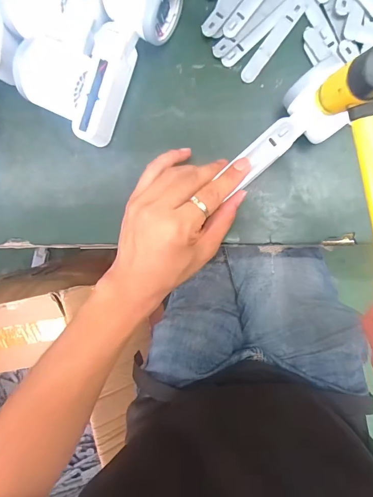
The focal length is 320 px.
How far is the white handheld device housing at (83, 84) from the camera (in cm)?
30.8
